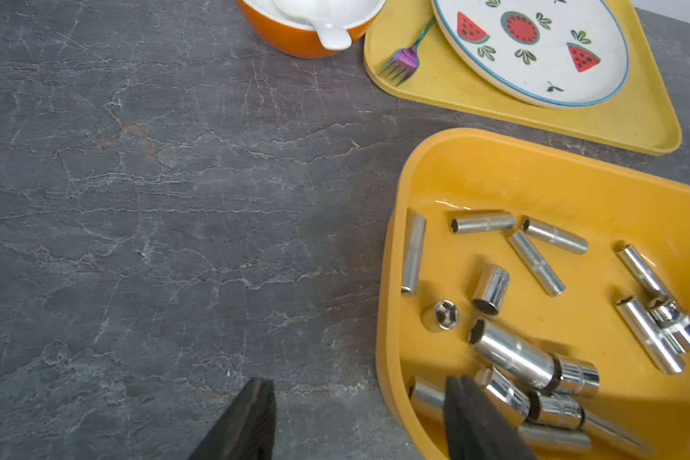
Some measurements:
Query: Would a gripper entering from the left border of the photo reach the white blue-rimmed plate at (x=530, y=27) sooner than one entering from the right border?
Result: no
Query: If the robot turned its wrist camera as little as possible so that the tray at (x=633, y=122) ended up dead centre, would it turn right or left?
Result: right
